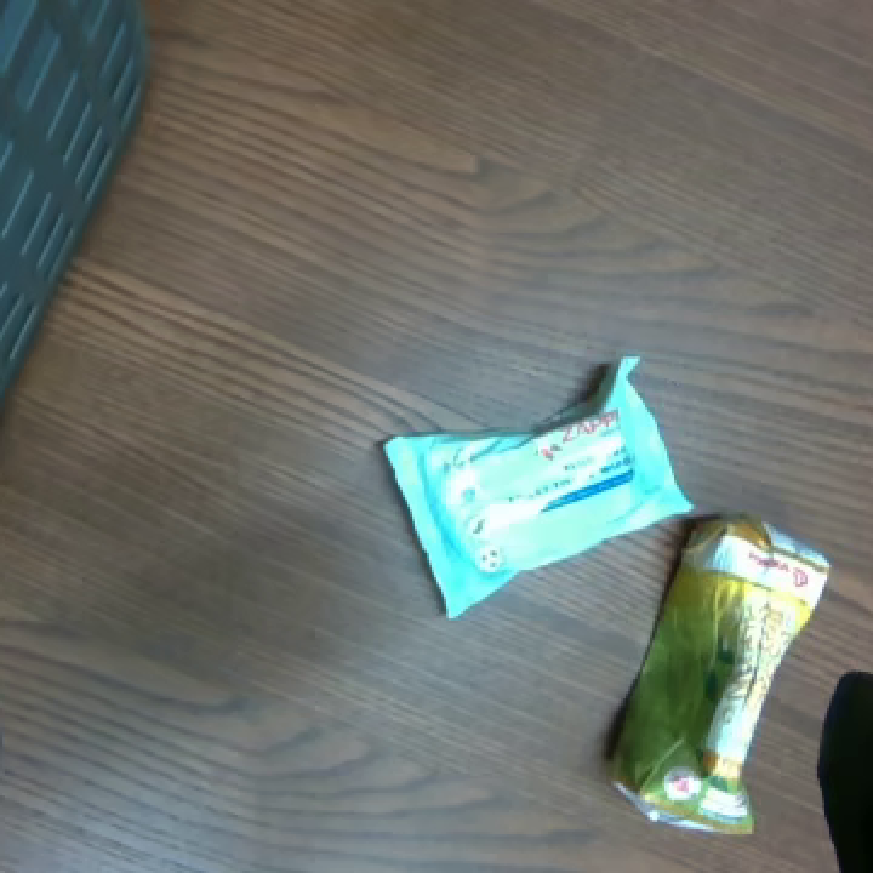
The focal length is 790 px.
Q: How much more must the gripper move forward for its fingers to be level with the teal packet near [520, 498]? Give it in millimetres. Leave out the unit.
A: 233
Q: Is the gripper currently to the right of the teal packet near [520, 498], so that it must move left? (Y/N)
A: N
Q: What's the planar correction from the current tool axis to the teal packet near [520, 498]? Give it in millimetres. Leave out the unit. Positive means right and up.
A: 55, -106
